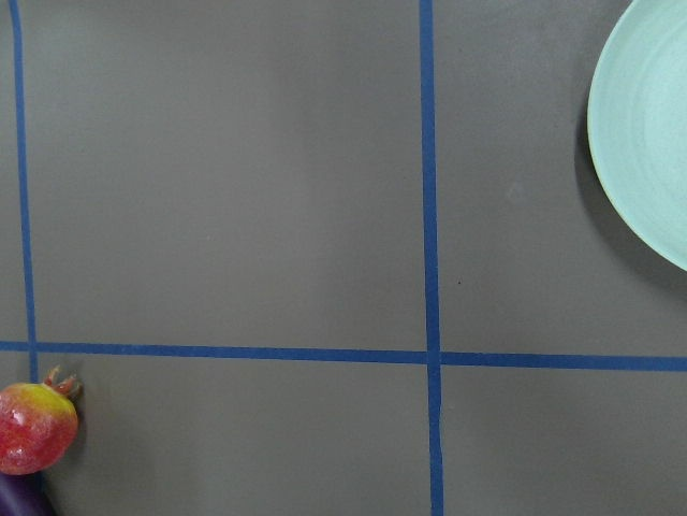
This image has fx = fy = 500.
Query: The surface at (451, 140) from the surface at (359, 497), distance? Roughly is fine.
Result: 29 centimetres
Query: What's the 3D distance the surface at (160, 16) to the surface at (239, 59)? Roughly is fine.
Result: 9 centimetres
Query: Compute the depth of the surface at (359, 497) in camera coordinates. Roughly is fine.
Result: 41 centimetres
Query: How much distance separates the camera from the surface at (160, 16)? Roughly is fine.
Result: 44 centimetres
Query: Does the surface at (100, 30) or the surface at (451, 140) sit farther from the camera?
Result: the surface at (100, 30)
Query: is the surface at (174, 99) further away than 84 centimetres from cam
Result: no
Query: The surface at (239, 59): less than 60 centimetres from camera?
Result: yes
